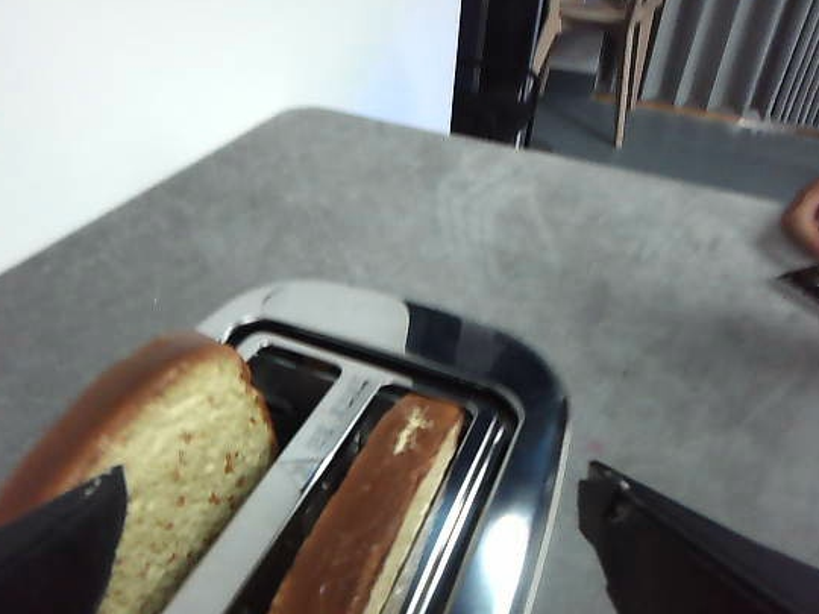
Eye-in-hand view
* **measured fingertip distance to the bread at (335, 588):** 4 centimeters
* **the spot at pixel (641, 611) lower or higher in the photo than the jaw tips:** lower
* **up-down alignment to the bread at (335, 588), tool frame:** 3 centimeters down
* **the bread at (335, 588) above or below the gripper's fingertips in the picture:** below
